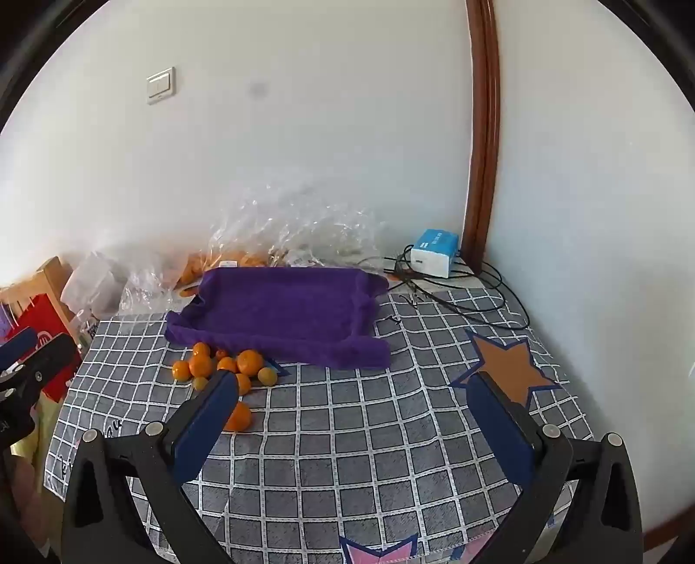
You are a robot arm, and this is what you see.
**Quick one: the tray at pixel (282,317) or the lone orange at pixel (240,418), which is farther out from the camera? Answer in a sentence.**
Between the lone orange at pixel (240,418) and the tray at pixel (282,317), the object deeper in the scene is the tray.

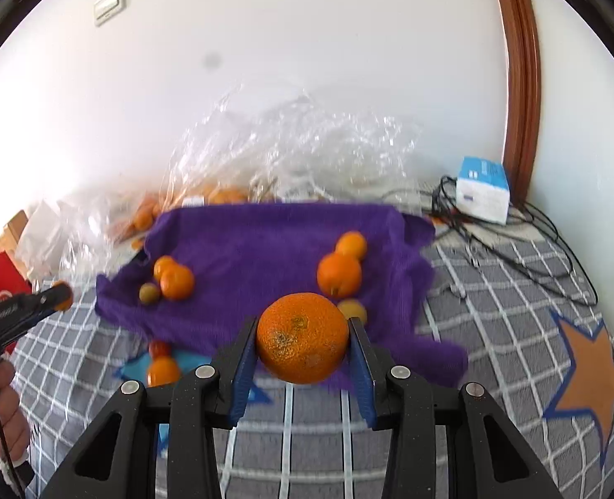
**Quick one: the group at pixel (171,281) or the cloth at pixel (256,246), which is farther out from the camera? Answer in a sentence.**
Between the cloth at pixel (256,246) and the group at pixel (171,281), the object deeper in the scene is the cloth.

